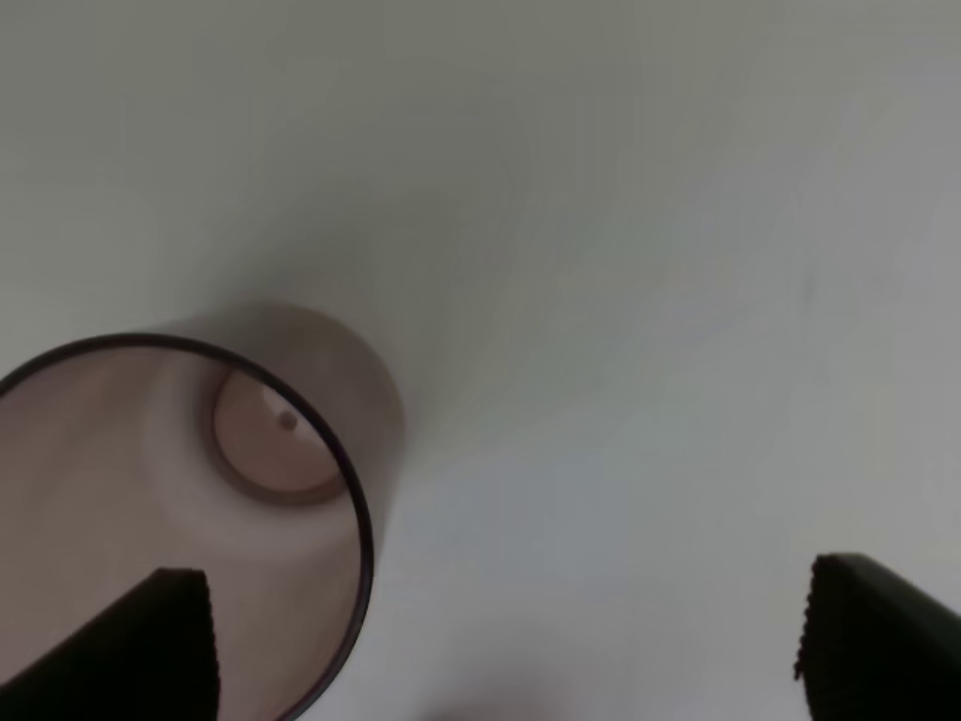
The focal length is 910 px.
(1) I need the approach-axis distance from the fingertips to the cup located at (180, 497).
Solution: About 3.5 inches
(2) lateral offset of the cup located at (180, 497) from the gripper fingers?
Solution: Left by 3.0 inches
